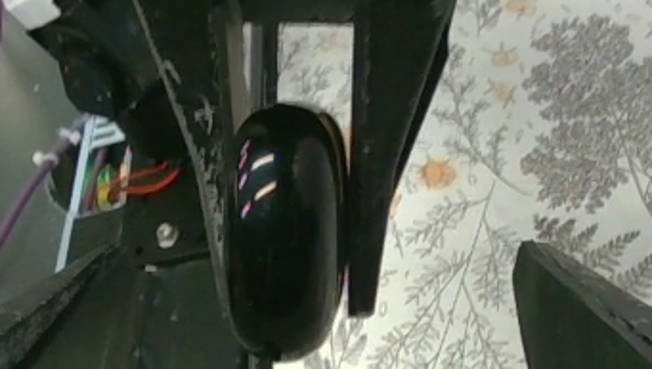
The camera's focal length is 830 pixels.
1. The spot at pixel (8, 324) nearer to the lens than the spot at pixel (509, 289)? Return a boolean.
true
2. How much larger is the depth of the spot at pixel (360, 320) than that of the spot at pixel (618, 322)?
0.339 meters.
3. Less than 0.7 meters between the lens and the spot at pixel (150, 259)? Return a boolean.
true
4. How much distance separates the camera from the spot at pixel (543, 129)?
I'd say 0.476 meters.
